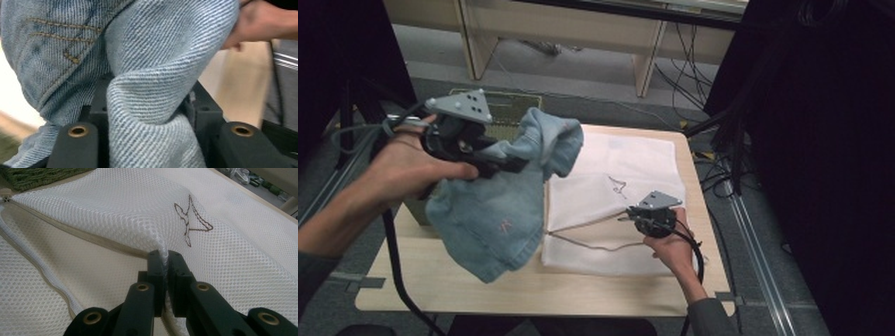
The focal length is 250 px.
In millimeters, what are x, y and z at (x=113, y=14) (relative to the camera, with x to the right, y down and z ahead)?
(-13, -25, 87)

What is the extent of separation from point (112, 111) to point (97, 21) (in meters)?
0.044

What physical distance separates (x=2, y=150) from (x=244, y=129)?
44.8 cm

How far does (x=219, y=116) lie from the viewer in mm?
84

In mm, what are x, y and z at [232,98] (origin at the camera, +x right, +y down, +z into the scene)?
(160, 27, 496)

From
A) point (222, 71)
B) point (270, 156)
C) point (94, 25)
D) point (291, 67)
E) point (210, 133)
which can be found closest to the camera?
point (270, 156)

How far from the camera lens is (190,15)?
0.080 metres

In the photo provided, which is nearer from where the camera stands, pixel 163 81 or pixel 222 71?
pixel 163 81

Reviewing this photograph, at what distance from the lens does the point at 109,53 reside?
92 millimetres

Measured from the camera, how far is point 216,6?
0.261 ft

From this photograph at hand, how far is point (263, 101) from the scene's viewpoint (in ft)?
1.626

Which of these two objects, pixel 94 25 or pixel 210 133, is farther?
pixel 94 25

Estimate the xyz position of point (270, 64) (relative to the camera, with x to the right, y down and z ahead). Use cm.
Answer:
(25.4, -4.3, 54.6)

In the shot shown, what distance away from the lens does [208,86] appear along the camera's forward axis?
19.52 inches

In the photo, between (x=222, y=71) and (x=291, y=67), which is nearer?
(x=222, y=71)

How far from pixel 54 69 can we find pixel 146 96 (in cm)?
4.9

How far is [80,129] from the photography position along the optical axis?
7.2 cm

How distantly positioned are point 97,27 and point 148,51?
0.030 metres

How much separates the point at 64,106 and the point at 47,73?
2.0cm

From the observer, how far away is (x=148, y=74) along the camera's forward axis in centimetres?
7.7

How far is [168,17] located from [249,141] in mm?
44

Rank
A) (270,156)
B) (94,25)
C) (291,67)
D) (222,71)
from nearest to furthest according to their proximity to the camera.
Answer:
(270,156), (94,25), (222,71), (291,67)

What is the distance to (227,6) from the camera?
0.081m
